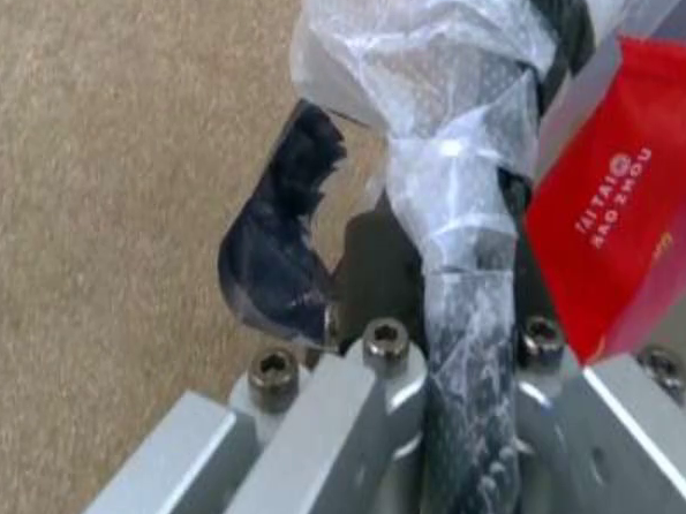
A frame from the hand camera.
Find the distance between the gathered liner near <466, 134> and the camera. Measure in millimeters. Estimated at 107 millimeters.
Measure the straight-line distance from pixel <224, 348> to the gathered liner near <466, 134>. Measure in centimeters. About 30.9 centimeters, straight-line.
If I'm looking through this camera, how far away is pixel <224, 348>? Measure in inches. Somewhere near 15.4 inches.
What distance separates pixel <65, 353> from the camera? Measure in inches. Around 14.7 inches.
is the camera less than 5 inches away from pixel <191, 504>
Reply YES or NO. YES
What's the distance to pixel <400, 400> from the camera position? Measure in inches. Close to 3.7 inches.
